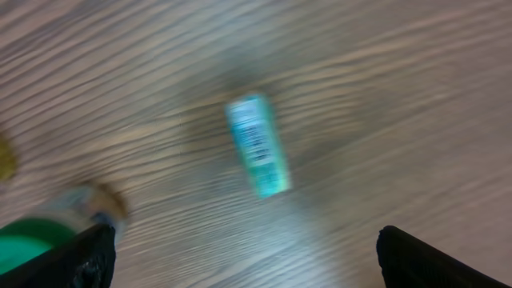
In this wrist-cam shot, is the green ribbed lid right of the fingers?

No.

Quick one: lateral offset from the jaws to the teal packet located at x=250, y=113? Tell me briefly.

0.3 centimeters left.

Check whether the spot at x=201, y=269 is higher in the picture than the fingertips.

No.

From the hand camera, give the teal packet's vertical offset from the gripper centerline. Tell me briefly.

1.8 centimeters up.

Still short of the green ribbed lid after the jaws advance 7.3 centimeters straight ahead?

No.

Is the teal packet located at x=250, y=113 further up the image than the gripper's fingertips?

Yes.

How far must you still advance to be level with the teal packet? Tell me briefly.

9.2 centimeters or so.

